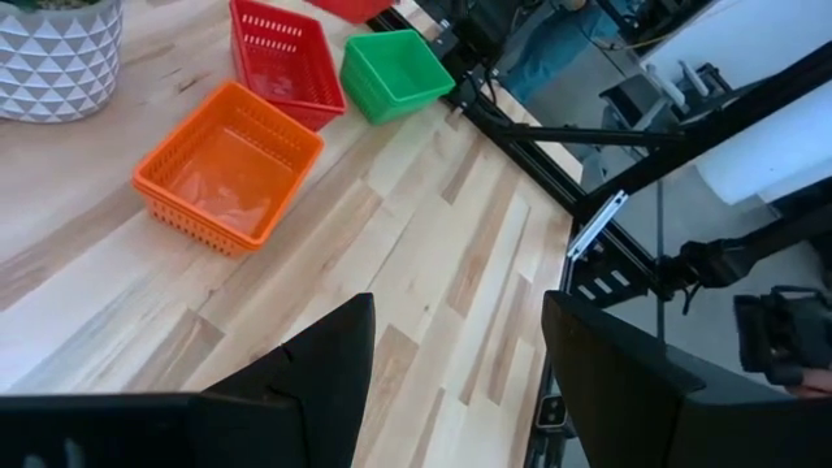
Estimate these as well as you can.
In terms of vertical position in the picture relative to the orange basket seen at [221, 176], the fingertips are further down.
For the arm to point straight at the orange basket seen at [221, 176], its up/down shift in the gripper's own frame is 0.034 m down.
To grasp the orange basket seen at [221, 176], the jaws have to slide left.
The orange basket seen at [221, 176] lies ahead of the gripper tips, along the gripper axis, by 0.344 m.
